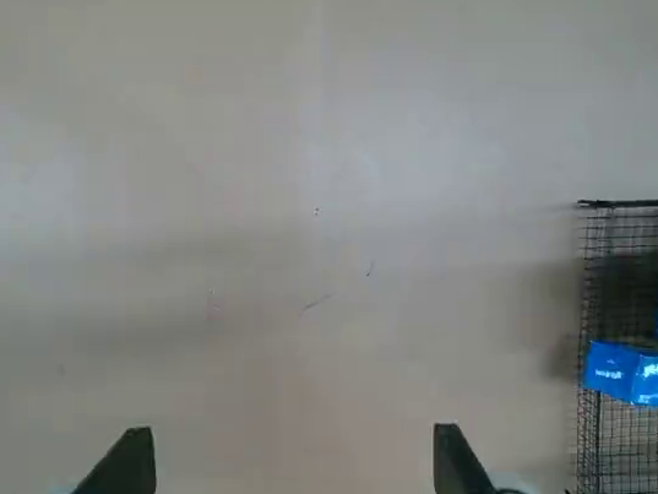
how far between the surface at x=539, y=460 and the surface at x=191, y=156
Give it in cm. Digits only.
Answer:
59.5
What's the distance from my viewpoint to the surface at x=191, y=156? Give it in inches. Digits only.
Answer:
22.2
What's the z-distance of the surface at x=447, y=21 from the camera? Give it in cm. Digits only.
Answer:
56.0
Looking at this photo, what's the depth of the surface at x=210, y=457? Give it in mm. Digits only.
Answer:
603
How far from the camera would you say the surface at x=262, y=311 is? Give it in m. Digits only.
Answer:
0.587
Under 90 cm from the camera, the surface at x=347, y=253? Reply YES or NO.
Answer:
YES
